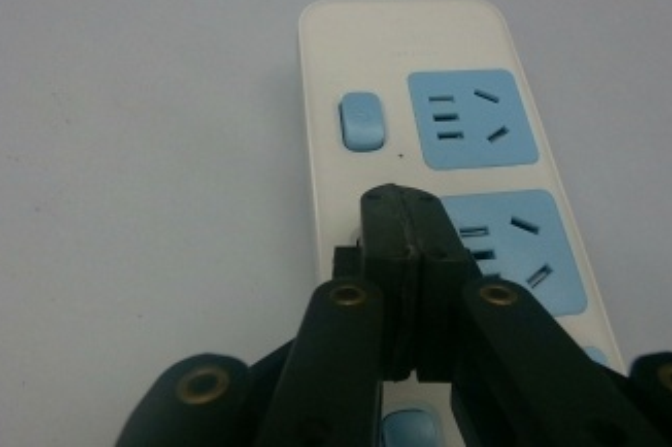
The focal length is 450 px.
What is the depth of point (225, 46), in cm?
17.2
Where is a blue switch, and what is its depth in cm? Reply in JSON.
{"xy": [361, 120], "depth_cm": 12.5}
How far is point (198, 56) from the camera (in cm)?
16.9
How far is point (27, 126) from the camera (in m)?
0.149
